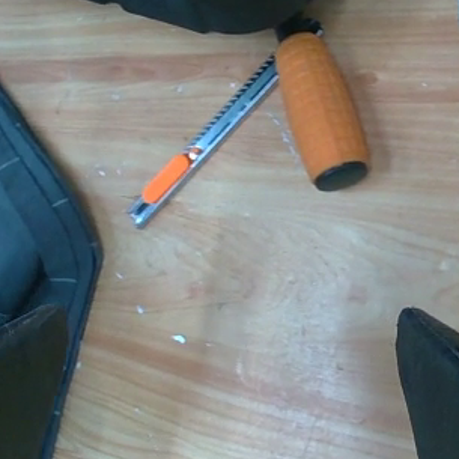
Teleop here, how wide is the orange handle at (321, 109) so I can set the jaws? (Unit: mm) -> 26 millimeters.
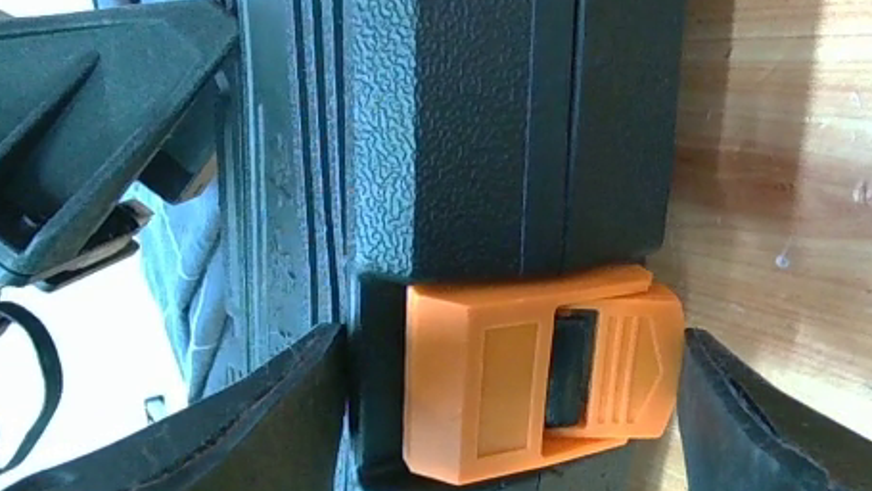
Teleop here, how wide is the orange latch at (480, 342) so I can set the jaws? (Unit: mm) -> 33 millimeters.
